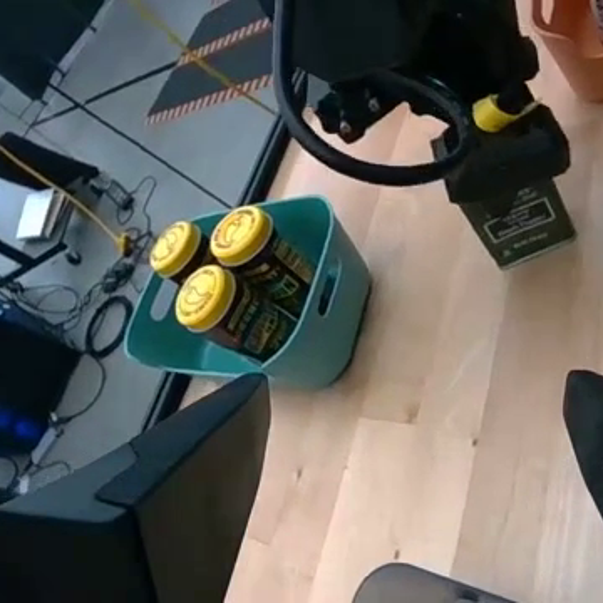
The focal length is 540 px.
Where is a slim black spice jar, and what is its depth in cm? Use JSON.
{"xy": [515, 198], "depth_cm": 33.4}
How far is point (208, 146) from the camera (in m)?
2.696
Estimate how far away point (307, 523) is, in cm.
38.0
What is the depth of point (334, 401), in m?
0.419
